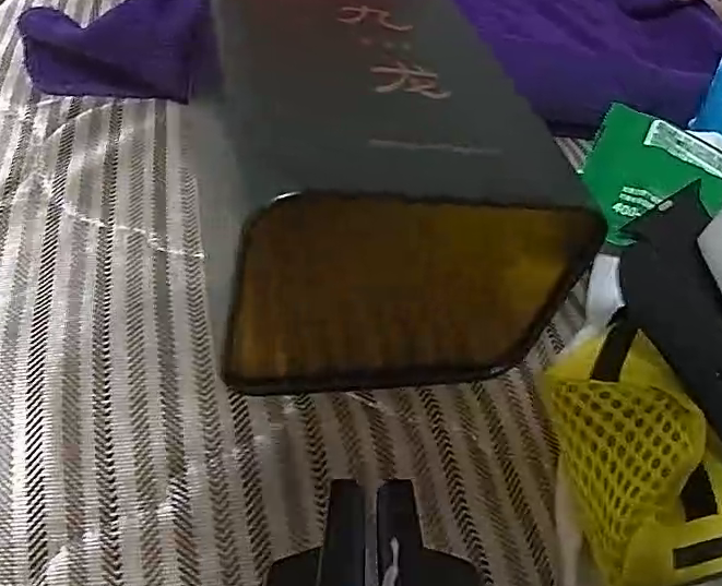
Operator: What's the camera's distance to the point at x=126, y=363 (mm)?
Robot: 154
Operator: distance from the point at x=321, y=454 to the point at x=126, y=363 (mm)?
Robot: 52
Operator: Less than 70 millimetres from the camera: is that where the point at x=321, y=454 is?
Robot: no
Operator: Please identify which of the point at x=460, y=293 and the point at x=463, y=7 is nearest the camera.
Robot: point at x=460, y=293
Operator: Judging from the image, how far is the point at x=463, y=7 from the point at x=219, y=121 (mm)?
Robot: 243
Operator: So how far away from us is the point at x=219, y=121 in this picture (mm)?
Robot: 142
